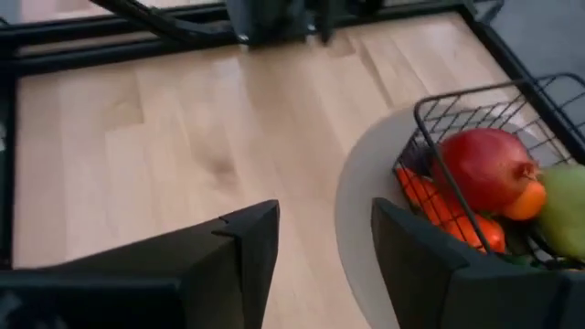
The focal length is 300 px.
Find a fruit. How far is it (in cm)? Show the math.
Location: (490, 164)
Edges: (465, 130), (513, 201)
Size in the image = √((513 - 465)² + (201 - 130)²) = 86 px
Actual size ≈ 7.5 cm
Depth = focal length · actual size / size in the image = 300 · 7.5 / 86 = 26.2 cm
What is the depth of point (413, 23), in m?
0.536
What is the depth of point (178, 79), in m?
0.411
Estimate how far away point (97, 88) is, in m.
0.388
